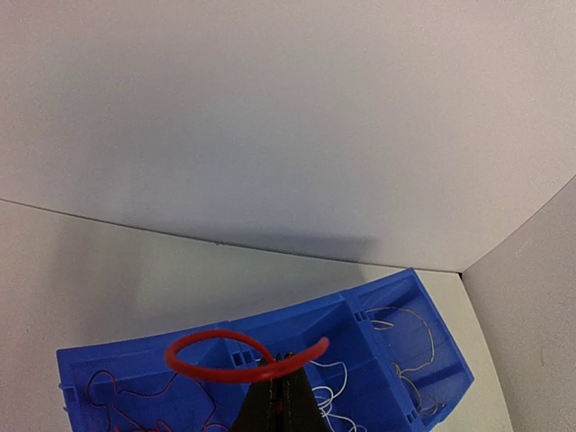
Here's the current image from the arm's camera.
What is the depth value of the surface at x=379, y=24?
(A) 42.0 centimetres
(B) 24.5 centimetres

B

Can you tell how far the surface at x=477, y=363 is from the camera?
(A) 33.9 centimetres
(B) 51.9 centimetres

B

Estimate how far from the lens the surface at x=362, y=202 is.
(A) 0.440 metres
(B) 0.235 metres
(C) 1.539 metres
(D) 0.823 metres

A

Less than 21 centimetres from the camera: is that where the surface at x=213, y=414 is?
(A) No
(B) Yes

A

